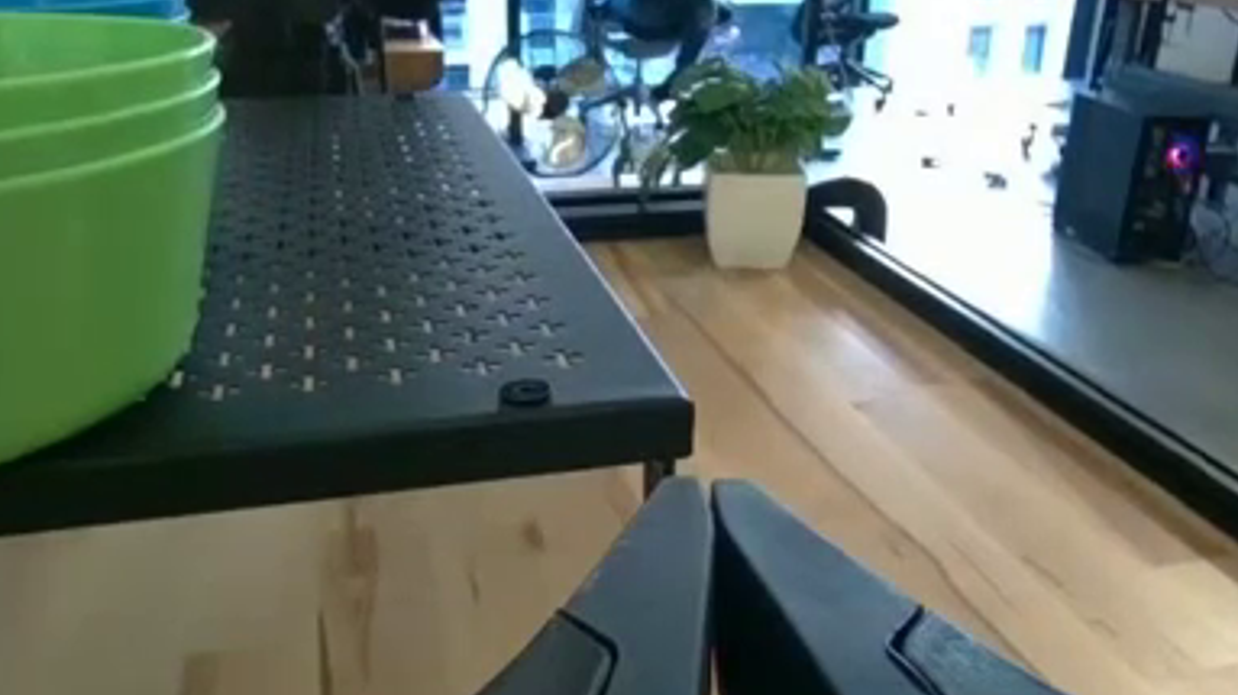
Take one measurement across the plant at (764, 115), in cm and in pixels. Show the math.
Actual size ≈ 10.9 cm
Edges: (671, 124), (842, 108)
Size in the image = √((842 − 671)² + (124 − 108)²) = 172 px
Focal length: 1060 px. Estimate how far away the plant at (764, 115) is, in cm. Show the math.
Distance from the camera = focal length × actual size ÷ size in the image = 1060 × 10.9 ÷ 172 = 67.2 cm
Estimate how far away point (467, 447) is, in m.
0.178
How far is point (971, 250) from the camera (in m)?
3.573
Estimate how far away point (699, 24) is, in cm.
437.7
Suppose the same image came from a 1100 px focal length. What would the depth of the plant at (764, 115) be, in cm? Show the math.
Distance from the camera = focal length × actual size ÷ size in the image = 1100 × 10.9 ÷ 172 = 69.7 cm
